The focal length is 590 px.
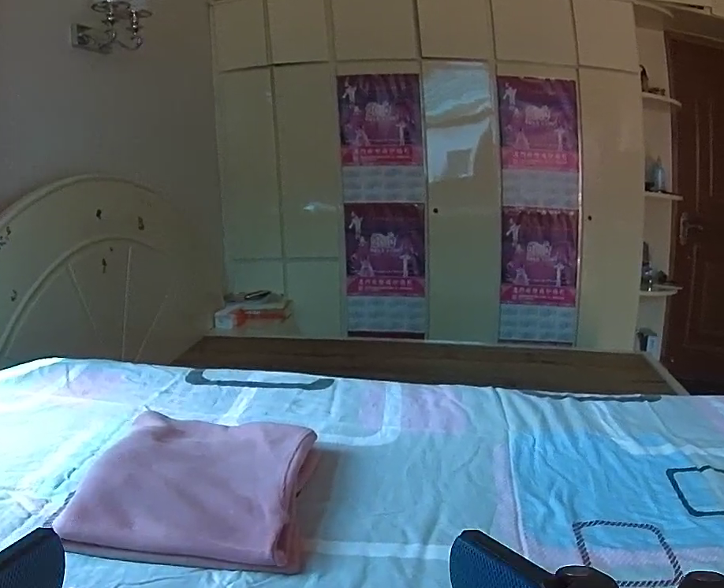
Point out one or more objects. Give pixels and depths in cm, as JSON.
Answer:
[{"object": "dark door", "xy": [721, 217], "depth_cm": 314.0}, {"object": "cream headboard", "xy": [70, 273], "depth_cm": 157.4}]

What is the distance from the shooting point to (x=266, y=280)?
9.930 ft

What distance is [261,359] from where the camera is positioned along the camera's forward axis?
2.264 meters

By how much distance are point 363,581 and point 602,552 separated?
9.73 inches

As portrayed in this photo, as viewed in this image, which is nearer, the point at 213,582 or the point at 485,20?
the point at 213,582

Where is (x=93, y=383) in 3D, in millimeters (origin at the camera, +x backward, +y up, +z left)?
(-952, -150, 471)

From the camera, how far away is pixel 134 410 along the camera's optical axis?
33.52 inches

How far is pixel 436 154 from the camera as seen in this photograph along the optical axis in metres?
2.814

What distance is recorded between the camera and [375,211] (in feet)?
9.524

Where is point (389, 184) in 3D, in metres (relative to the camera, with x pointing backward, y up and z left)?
(-2.869, 0.542, -0.146)

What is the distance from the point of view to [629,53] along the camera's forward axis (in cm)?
258.2

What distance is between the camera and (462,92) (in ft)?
8.967

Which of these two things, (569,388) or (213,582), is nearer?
(213,582)

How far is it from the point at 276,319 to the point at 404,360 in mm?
843

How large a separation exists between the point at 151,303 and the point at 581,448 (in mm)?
1733

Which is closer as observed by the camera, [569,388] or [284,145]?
[569,388]

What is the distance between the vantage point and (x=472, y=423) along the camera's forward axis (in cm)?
82.4

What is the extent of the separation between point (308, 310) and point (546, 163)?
4.687 ft
